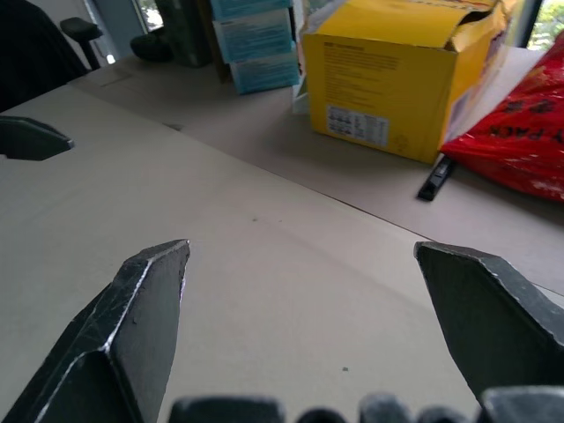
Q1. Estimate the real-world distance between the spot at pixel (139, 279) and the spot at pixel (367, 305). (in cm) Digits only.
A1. 18.1

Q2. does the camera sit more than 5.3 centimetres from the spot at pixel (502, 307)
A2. Yes.

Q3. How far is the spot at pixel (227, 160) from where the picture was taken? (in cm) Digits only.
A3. 36.9

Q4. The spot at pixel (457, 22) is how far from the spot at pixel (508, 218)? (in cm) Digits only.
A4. 16.8

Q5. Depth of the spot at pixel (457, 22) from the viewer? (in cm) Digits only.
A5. 28.6

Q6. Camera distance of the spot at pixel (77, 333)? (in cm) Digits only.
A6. 6.1

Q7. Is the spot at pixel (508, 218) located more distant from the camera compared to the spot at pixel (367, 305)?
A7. Yes.

